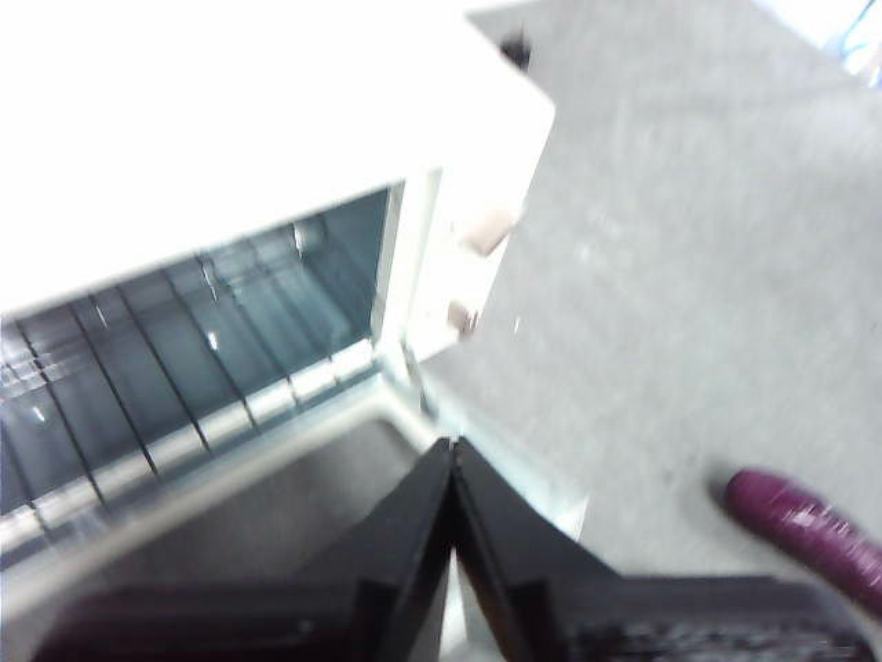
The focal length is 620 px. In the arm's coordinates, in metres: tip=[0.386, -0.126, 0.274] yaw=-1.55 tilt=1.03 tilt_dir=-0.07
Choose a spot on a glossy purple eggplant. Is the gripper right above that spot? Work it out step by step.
Glossy purple eggplant: pixel (766, 502)
Where the gripper would land: below the picture
Error right in the picture ≈ 0.239 m
Error up in the picture ≈ 0.110 m
Picture right, in the arm's axes = (cos(yaw), sin(yaw)) = (cos(-1.55), sin(-1.55)) = (0.021, -1.000)
Picture up, in the arm's axes = (-sin(yaw), cos(yaw)) = (1.000, 0.021)
Move = error right * picture right + error up * picture up = 0.239 * (0.021, -1.000) + 0.110 * (1.000, 0.021) = (0.115, -0.237) m
New position = tip + move = (0.386, -0.126) + (0.115, -0.237) = (0.501, -0.363) m
Distance to move = sqrt(0.115^2 + (-0.237)^2) = 0.263 m
Lined up (within 0.02 m)? 0.263 >= 0.02, so no
